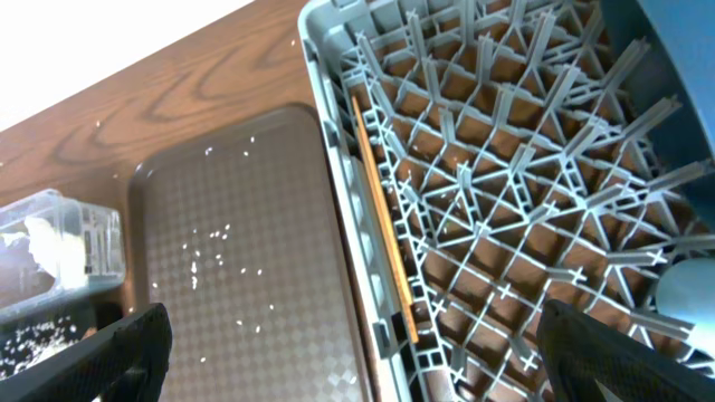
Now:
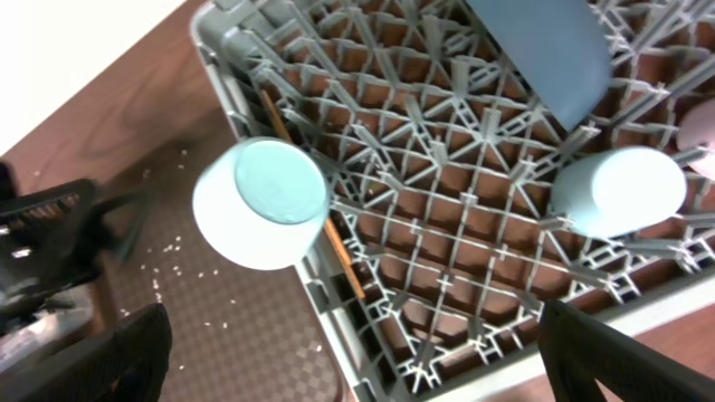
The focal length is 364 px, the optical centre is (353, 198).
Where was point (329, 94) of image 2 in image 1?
[423, 117]
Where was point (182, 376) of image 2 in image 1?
[201, 369]
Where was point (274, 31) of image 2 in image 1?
[376, 37]
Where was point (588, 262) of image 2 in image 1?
hidden
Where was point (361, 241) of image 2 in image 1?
[424, 281]
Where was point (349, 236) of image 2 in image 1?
[414, 272]
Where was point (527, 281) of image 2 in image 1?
hidden
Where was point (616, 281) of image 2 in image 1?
out of view
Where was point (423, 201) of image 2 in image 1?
[502, 256]
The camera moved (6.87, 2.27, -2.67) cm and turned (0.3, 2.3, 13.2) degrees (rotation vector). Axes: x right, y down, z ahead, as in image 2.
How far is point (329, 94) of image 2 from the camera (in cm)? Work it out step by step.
Same point in image 1: (423, 117)
Lens distortion: small
With the camera's turn undone = (423, 117) rotated by (-0.3, -2.3, -13.2) degrees = (388, 107)
Shift in x = 388 - 329 = 59 px
Pixels from centre = 388 - 353 = 35 px
Depth = (focal length · move right - pixels from centre · move ahead) / shift = (364 · 6.87 - 35 · (-2.67)) / 59 = (2500.68 - (-93.45)) / 59 = 2594.13 / 59 = 44.0 cm
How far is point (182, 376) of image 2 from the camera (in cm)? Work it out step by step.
Same point in image 1: (201, 369)
Lens distortion: small
With the camera's turn undone = (201, 369) rotated by (-0.3, -2.3, -13.2) degrees = (228, 406)
Shift in x = 228 - 182 = 46 px
Pixels from centre = 228 - 353 = -125 px
Depth = (focal length · move right - pixels from centre · move ahead) / shift = (364 · 6.87 - (-125) · (-2.67)) / 46 = (2500.68 - 333.75) / 46 = 2166.93 / 46 = 47.1 cm
